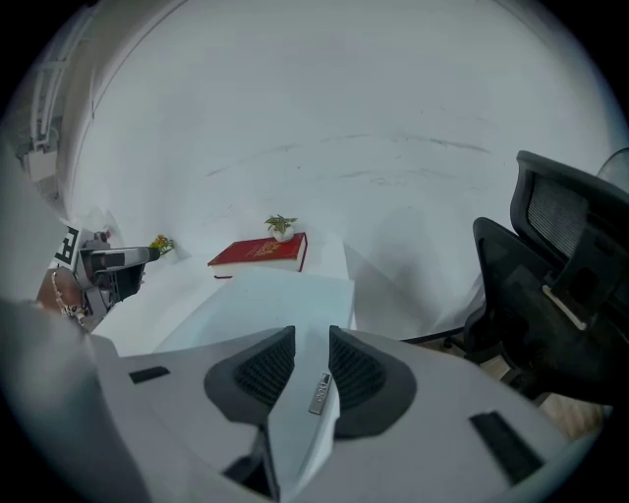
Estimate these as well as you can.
Quick one: depth of the spot at pixel (419, 323)? Round it.
26 inches
How far into the scene is the spot at pixel (389, 122), counting from the camera? Round it.
12 inches
how far past the spot at pixel (332, 171) is the spot at pixel (402, 248), depth-wise
Round it.
3 inches
Estimate, in the real 3D scene, the distance from the spot at pixel (213, 137) to the spot at pixel (332, 171). Round it.
16 inches
From the camera, how far is the spot at pixel (256, 248)? Round it.
17 inches
How far off is the spot at pixel (419, 323) from the spot at pixel (256, 248)? Round it.
34 inches
Distance of the spot at pixel (363, 207) from the lens? Round it.
17 inches
